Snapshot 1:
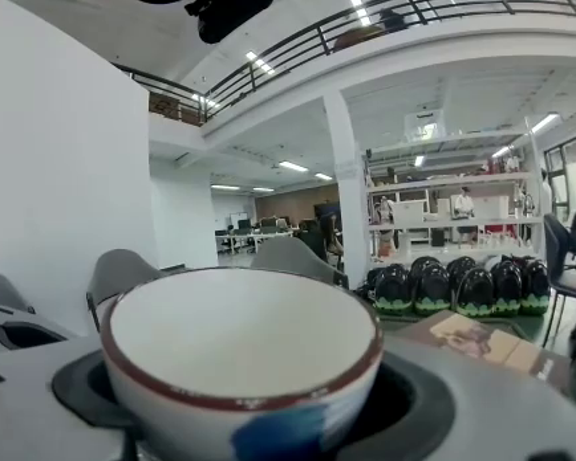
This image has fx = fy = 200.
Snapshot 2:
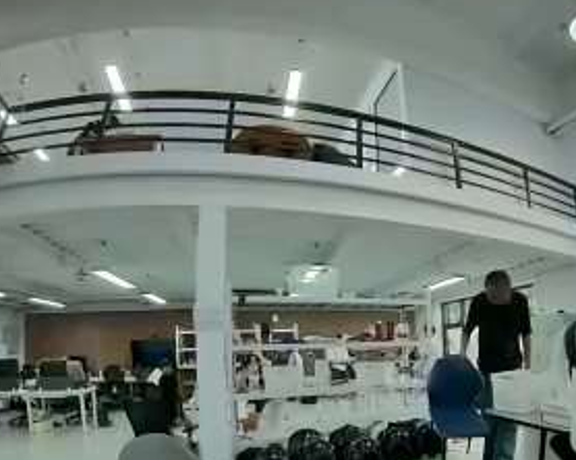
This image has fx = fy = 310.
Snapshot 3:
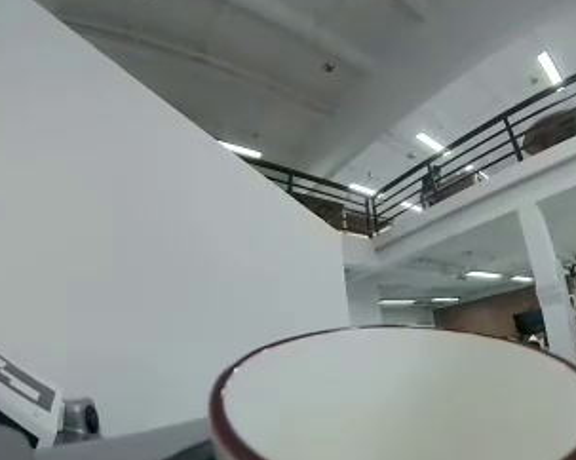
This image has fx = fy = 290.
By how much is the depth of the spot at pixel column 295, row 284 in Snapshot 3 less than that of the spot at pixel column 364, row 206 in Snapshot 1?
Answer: 0.56 m
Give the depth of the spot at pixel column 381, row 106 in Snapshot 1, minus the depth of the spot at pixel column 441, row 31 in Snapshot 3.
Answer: -0.76 m
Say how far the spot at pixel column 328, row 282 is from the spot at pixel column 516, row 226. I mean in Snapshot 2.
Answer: around 2.47 m
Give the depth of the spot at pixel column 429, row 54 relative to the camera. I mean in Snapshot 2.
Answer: around 4.30 m
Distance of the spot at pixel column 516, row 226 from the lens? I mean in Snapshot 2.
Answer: around 3.24 m
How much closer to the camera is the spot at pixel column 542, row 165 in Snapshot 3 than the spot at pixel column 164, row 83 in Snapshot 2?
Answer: 3.76 m
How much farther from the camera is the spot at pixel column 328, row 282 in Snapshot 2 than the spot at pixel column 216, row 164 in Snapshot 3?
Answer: 1.19 m
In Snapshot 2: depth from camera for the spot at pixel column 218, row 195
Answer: around 2.92 m
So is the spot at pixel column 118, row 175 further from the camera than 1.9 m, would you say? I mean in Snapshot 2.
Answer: yes
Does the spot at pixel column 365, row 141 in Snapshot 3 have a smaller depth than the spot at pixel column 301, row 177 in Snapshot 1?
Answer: yes
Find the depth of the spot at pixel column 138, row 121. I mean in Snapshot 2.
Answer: around 3.60 m
